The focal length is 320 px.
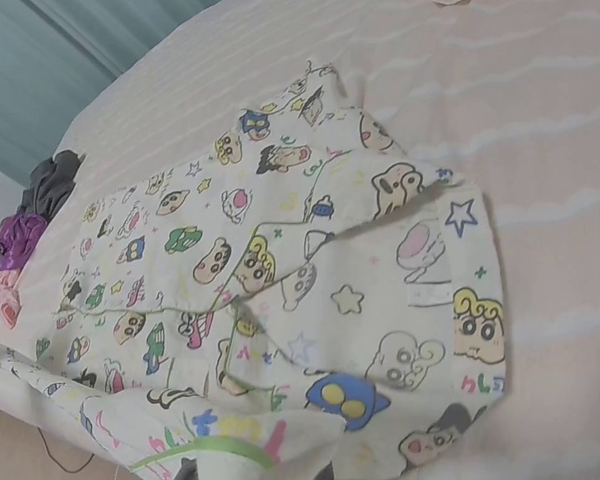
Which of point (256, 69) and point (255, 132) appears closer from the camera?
point (255, 132)

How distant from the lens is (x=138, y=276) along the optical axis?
37.2 centimetres

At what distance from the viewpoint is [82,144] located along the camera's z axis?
0.985 meters

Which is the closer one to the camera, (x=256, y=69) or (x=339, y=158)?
(x=339, y=158)

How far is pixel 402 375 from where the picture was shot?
0.188 metres

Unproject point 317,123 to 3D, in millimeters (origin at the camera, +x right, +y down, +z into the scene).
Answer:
(20, -116, 327)

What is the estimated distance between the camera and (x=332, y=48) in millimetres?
450

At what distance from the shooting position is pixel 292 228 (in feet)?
0.908

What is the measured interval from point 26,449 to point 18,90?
2091mm

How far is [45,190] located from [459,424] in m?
0.991

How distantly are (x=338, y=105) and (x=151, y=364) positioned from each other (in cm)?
30.9

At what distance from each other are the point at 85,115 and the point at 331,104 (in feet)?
4.982

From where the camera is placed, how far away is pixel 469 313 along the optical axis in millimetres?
190

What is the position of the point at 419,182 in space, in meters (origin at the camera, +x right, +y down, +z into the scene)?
(0.084, -0.041, 0.231)

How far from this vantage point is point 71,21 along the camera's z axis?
1.254m

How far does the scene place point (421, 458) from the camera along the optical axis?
153 mm

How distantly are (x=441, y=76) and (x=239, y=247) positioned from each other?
27.1cm

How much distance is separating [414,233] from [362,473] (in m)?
0.165

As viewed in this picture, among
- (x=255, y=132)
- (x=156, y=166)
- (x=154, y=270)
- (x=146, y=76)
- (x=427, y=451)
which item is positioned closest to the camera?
(x=427, y=451)

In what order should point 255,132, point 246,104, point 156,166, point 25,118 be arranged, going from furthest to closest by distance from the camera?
point 25,118, point 156,166, point 246,104, point 255,132

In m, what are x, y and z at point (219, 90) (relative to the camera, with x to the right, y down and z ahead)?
(-0.133, -0.277, 0.561)

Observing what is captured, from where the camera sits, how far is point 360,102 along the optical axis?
13.61 inches

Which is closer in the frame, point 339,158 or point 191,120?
point 339,158
